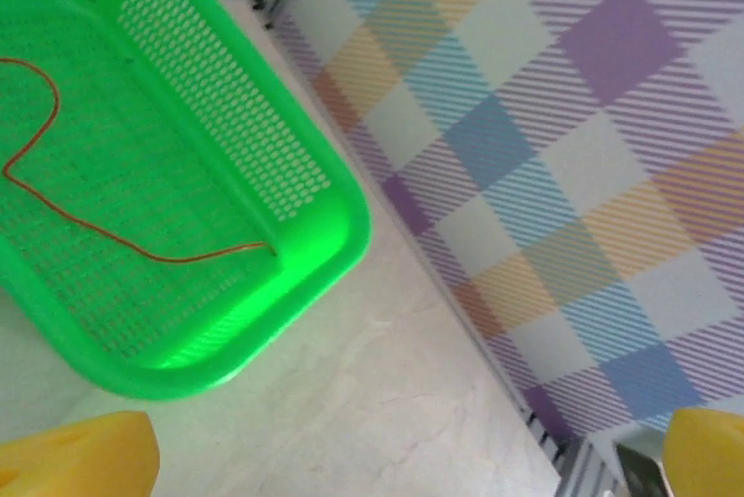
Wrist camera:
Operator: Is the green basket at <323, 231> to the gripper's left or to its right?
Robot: left
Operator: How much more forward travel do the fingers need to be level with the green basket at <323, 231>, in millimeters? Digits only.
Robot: 346
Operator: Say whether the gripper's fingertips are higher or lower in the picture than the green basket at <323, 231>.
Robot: lower
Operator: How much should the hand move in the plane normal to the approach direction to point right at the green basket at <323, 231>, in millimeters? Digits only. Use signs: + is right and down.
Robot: -74, 116
